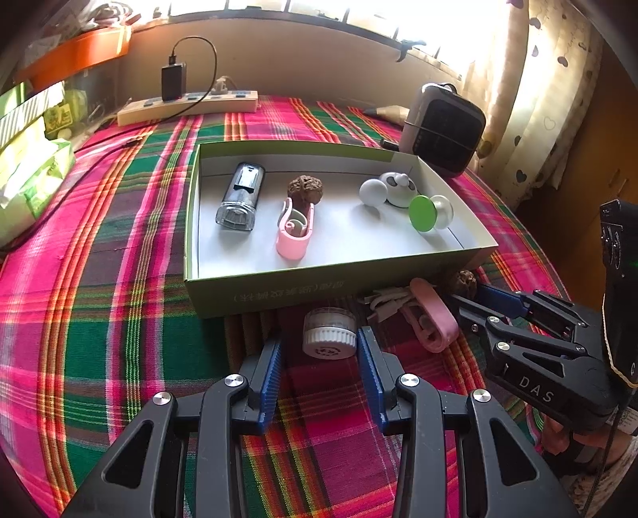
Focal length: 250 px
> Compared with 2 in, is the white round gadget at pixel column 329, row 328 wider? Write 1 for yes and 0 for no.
0
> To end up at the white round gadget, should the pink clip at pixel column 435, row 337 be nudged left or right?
left
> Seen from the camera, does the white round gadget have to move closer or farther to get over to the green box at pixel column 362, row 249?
farther
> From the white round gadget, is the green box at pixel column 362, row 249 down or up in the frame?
up
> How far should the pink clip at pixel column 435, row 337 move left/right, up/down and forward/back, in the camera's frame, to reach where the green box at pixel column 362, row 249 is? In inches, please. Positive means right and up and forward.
-1.6, 2.3, 1.8
